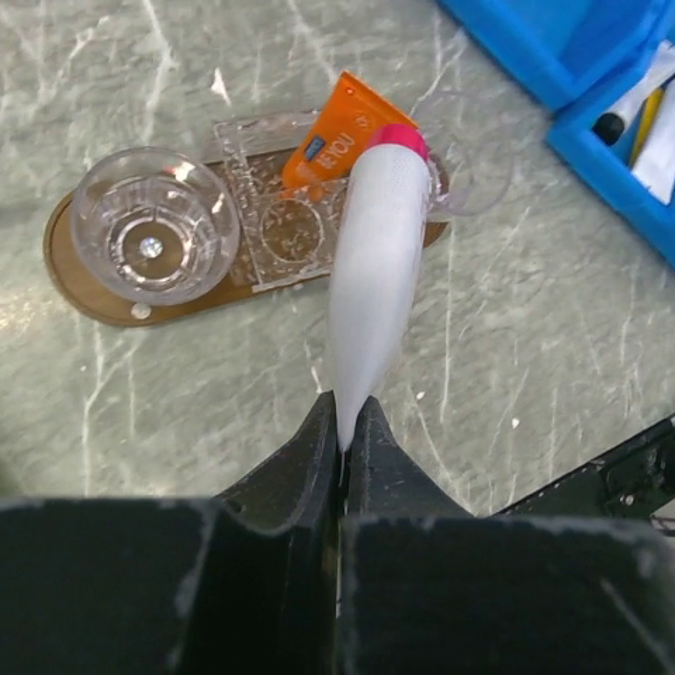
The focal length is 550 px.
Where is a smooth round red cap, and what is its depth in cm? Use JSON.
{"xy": [401, 134], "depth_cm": 20.9}
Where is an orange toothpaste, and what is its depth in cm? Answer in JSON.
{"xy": [355, 111], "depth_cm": 28.8}
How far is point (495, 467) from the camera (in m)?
0.52
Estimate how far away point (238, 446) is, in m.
0.42
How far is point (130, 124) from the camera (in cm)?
38.9
